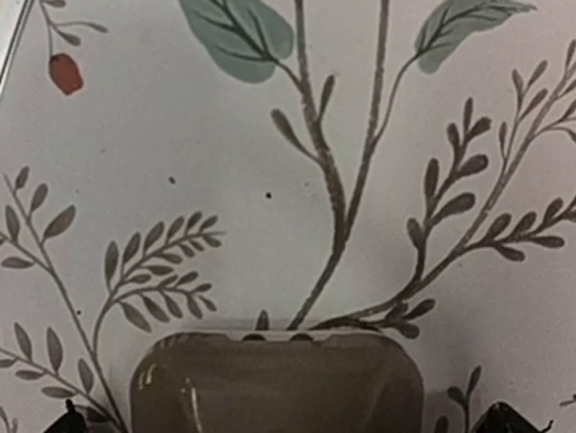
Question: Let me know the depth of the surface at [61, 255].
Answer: 9.8 cm

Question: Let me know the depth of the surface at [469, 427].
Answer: 10.4 cm

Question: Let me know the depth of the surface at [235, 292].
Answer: 9.9 cm

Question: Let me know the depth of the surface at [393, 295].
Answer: 10.1 cm

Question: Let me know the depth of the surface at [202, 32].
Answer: 9.5 cm

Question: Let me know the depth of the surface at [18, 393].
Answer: 9.9 cm

